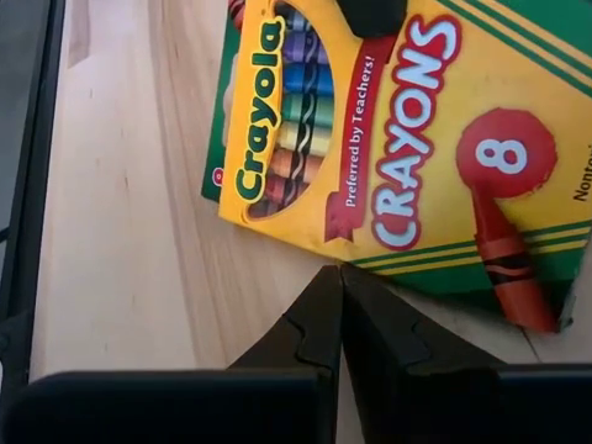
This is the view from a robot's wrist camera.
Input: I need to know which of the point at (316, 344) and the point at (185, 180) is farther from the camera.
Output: The point at (185, 180).
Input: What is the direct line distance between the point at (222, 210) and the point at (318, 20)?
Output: Roughly 2.1 inches.
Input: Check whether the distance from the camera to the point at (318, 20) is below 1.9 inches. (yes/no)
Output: No.
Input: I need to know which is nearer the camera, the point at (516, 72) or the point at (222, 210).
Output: The point at (516, 72).
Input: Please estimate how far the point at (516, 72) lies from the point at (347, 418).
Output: Roughly 3.2 inches.
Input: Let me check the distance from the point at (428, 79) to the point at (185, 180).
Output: Roughly 3.3 inches.
